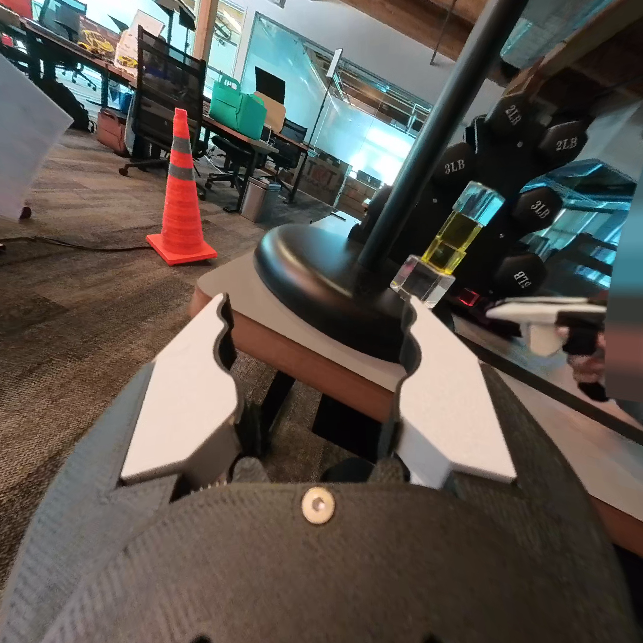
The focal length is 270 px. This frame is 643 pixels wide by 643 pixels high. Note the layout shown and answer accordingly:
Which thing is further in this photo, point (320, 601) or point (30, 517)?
point (30, 517)

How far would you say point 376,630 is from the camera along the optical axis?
0.122ft

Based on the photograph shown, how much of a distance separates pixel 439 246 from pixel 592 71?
18.404ft

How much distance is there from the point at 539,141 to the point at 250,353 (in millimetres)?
518

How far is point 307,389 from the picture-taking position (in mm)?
1155

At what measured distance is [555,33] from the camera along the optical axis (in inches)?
100.75

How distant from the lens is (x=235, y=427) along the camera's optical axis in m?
0.069

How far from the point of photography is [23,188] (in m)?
0.976

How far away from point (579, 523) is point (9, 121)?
1.484 metres

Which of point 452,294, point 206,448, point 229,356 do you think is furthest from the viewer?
point 452,294

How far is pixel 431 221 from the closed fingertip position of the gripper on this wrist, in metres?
0.418

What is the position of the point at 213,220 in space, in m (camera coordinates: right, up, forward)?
(-0.935, 0.874, 2.336)

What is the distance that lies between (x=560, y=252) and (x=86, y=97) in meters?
6.463

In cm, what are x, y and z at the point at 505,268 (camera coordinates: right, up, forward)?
(30.6, 8.9, 44.8)

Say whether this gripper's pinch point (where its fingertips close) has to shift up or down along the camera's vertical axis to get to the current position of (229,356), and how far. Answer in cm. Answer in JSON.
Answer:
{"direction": "down", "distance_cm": 2.8}

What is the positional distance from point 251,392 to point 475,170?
3.063 ft

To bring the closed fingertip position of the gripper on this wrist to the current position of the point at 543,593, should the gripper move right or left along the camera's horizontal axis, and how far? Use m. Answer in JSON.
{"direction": "right", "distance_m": 0.033}

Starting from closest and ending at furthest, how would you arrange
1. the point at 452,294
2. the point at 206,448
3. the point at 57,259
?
the point at 206,448 → the point at 452,294 → the point at 57,259

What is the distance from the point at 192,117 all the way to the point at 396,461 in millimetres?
2862

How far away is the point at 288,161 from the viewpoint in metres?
4.364

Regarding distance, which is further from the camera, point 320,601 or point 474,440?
point 474,440

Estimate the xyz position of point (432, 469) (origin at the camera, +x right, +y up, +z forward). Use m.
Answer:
(0.027, -0.036, 0.065)

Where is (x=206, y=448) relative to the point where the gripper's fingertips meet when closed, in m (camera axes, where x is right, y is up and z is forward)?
(-0.027, -0.045, -0.089)

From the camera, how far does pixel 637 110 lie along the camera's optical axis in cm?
362.7

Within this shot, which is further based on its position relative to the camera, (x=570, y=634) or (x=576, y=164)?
(x=576, y=164)

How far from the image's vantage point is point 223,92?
217.8 centimetres

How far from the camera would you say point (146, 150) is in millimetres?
2761
